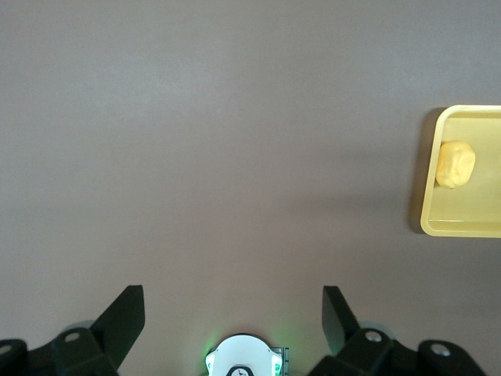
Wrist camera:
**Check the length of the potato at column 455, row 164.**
Probably 92 millimetres.

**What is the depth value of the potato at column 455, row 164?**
575 millimetres or so.

